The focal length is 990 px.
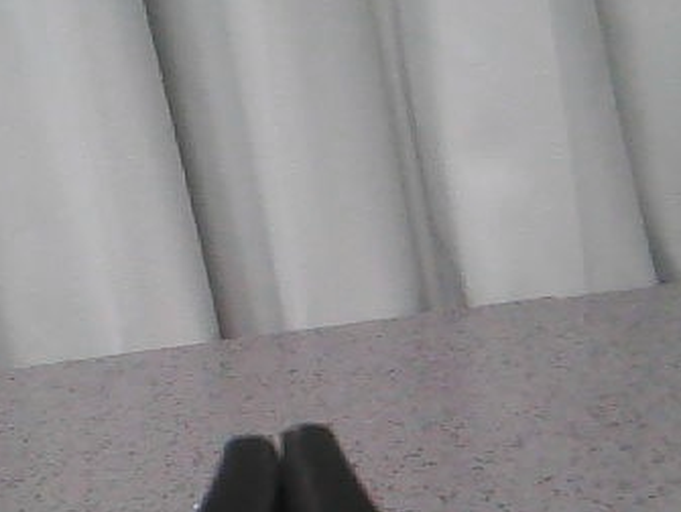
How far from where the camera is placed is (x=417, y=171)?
67.4 cm

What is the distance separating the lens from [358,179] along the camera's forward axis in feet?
2.13

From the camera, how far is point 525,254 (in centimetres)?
66.9

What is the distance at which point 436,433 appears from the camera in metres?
0.51

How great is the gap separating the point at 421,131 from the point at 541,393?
207 mm

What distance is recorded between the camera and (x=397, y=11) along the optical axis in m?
0.64

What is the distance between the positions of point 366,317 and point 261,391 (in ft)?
0.39

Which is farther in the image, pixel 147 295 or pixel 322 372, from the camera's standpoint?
pixel 147 295

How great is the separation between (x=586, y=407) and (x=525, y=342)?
9.2 cm

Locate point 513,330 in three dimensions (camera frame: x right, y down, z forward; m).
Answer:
(0.106, 0.046, 0.624)

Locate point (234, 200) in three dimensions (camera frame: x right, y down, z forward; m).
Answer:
(-0.071, -0.037, 0.660)

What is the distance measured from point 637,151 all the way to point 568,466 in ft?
0.93

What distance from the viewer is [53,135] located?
2.057ft

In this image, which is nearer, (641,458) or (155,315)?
(641,458)

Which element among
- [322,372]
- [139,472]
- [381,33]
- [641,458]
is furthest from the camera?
[381,33]

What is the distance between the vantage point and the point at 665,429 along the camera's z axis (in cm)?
49.0

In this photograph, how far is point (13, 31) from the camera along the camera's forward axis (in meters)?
0.62

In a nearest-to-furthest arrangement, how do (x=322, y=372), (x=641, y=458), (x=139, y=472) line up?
(x=641, y=458)
(x=139, y=472)
(x=322, y=372)

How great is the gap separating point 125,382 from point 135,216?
106mm

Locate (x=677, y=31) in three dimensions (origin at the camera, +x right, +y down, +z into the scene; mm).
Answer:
(218, -146, 659)

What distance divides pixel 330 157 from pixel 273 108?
4.9cm

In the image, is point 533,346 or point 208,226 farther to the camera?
point 208,226

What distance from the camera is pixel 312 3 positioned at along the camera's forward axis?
617mm
